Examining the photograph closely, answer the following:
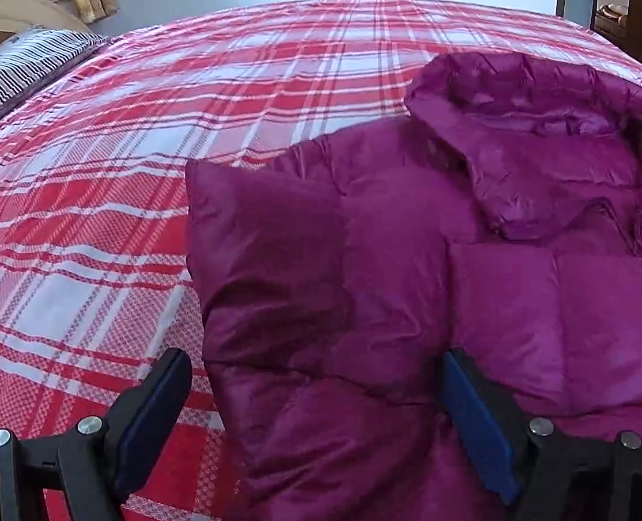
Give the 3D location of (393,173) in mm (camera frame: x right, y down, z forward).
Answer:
(34, -41, 162)

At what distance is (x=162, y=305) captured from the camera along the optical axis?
6.18 inches

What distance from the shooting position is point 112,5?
1.087 meters

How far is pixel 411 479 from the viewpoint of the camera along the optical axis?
84 millimetres

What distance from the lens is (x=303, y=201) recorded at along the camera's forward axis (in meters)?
0.125

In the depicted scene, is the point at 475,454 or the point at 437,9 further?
the point at 437,9

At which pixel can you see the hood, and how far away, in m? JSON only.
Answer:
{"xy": [575, 147], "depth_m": 0.195}

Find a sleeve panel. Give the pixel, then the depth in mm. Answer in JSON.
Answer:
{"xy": [269, 256], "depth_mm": 108}

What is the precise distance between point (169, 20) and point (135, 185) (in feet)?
6.912

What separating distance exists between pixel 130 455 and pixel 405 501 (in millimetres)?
72

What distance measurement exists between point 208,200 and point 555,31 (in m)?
0.919

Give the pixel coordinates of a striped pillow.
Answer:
[4, 80]

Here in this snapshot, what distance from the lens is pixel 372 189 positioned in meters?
0.156

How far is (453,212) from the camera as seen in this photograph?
142 millimetres

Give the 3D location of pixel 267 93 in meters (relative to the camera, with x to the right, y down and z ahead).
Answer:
(-0.052, -0.163, 0.317)

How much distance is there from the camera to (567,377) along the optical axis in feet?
0.296

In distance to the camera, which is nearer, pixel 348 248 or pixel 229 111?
pixel 348 248

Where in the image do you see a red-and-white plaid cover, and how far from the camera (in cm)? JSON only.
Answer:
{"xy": [39, 227], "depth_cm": 20.7}

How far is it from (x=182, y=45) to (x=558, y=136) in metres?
0.667

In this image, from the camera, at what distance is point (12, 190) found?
0.845 feet

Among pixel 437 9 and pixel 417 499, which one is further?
pixel 437 9
